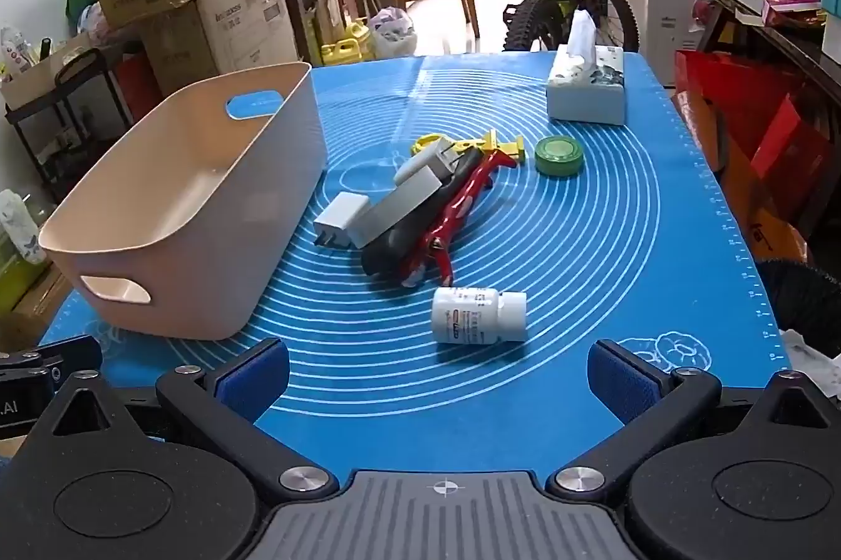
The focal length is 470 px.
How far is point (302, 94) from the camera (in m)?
0.428
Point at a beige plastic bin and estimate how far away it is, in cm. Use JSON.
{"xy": [153, 285], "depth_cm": 27.9}
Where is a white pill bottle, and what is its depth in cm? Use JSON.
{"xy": [478, 315], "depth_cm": 29.4}
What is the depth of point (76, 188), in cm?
34.3
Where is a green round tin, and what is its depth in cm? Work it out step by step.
Pixel: (559, 156)
Edge pixels: (534, 157), (583, 157)
Span in pixels = 583 - 534 = 49 px
Physical span: about 4.9 cm
Distance = focal length * physical span / span in pixels = 470 * 4.9 / 49 = 47.0 cm
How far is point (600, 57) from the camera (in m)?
0.525
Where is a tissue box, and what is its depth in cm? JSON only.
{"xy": [586, 85], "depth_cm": 48.8}
